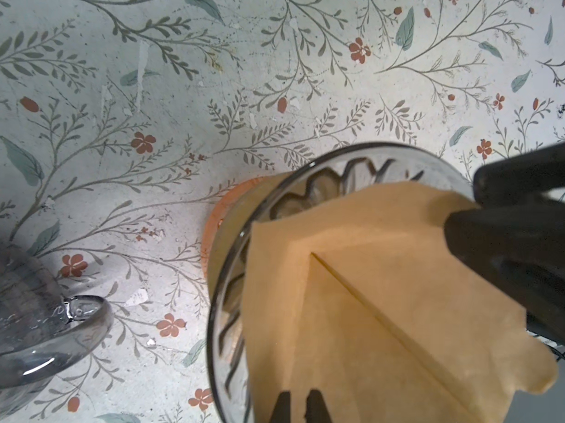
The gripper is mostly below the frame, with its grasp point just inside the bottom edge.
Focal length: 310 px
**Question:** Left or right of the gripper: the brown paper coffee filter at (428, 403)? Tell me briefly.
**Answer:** Hmm, right.

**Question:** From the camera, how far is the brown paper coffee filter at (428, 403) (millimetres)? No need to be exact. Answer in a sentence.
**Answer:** The brown paper coffee filter at (428, 403) sits about 111 millimeters away.

